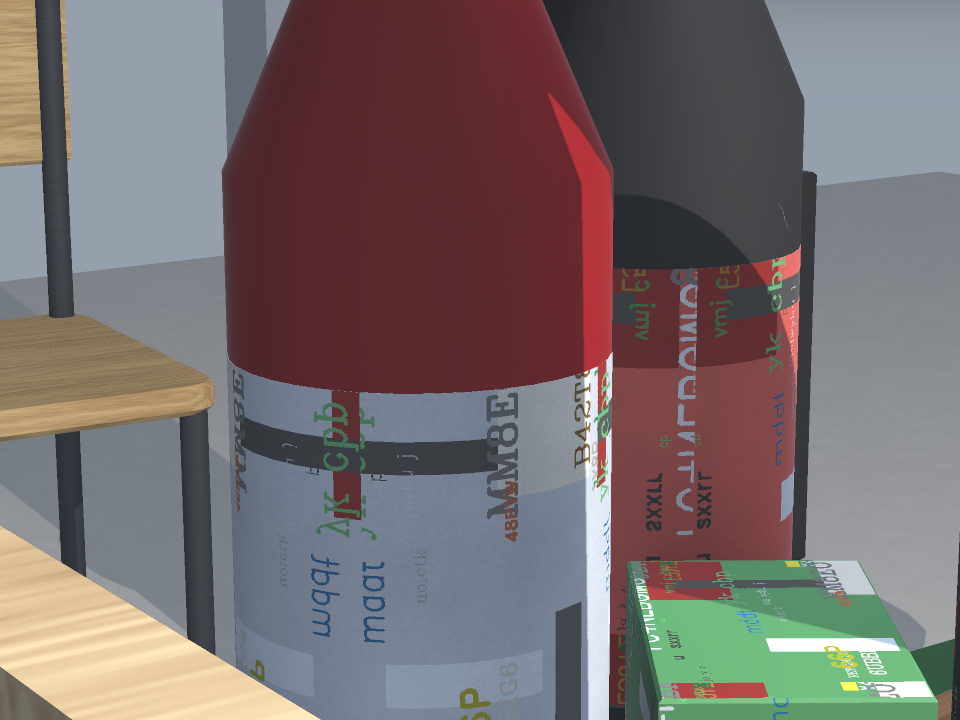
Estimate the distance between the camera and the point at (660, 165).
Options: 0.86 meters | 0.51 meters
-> 0.51 meters
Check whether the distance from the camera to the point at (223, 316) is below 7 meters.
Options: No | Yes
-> Yes
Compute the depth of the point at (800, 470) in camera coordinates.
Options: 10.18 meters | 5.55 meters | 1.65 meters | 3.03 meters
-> 3.03 meters
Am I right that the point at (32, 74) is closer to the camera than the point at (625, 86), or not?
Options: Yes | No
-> No
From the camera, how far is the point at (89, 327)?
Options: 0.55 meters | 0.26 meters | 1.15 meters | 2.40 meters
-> 2.40 meters
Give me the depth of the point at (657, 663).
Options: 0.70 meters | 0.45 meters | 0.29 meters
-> 0.45 meters
